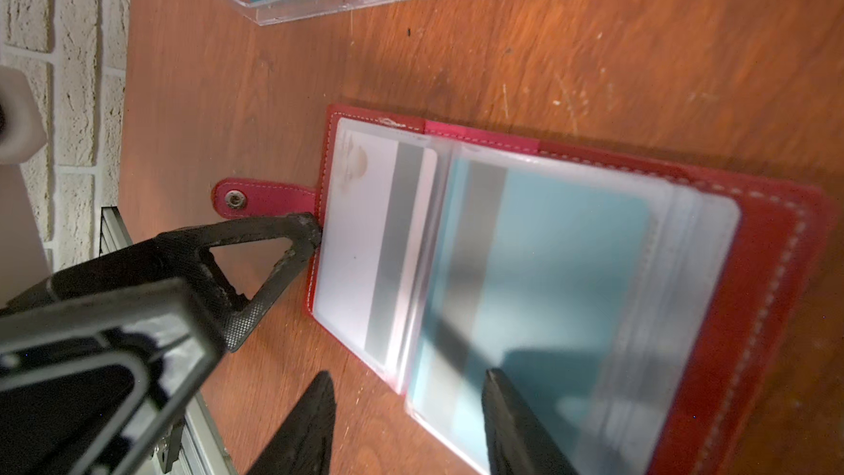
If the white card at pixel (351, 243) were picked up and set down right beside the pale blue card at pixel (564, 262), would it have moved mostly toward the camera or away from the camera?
toward the camera

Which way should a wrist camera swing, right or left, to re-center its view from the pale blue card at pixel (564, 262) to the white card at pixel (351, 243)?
left

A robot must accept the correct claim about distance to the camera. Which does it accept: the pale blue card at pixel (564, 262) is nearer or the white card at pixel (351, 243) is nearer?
the pale blue card is nearer

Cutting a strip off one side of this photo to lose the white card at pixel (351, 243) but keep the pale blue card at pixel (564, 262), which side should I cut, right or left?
left

